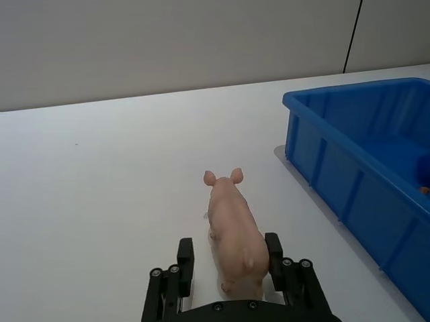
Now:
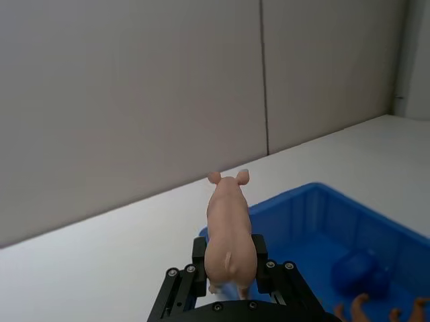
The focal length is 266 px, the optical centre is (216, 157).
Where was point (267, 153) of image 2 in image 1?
[343, 71]
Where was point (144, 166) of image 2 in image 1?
[216, 51]
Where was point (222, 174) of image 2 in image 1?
[291, 80]
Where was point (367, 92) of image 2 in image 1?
out of view
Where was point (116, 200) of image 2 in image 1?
[183, 81]
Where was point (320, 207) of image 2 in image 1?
[413, 107]
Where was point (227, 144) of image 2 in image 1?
[304, 49]
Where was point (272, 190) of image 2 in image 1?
hidden
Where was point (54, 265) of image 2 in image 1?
[126, 118]
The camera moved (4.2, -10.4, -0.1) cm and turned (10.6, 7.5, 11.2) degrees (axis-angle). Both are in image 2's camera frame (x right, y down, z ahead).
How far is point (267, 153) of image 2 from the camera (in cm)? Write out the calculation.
Same point in image 1: (343, 71)
Lens distortion: small
Corrected for the turn = (343, 71) rotated by (-10.6, -7.5, -11.2) degrees = (285, 108)
Parallax in y = 108 - 153 = -45 px
Pixels from centre = 108 - 157 = -49 px
Depth = (focal length * move down - pixels from centre * move ahead) / parallax = (266 * (-10.4) - (-49) * (-0.1)) / (-45) = (-2766.4 - 4.9) / (-45) = -2771.3 / (-45) = 61.6 cm
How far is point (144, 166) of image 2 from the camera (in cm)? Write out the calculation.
Same point in image 1: (216, 51)
Lens distortion: small
Corrected for the turn = (216, 51) rotated by (-10.6, -7.5, -11.2) degrees = (167, 109)
Parallax in y = 109 - 166 = -57 px
Pixels from centre = 109 - 157 = -48 px
Depth = (focal length * move down - pixels from centre * move ahead) / parallax = (266 * (-10.4) - (-48) * (-0.1)) / (-57) = (-2766.4 - 4.8) / (-57) = -2771.2 / (-57) = 48.6 cm
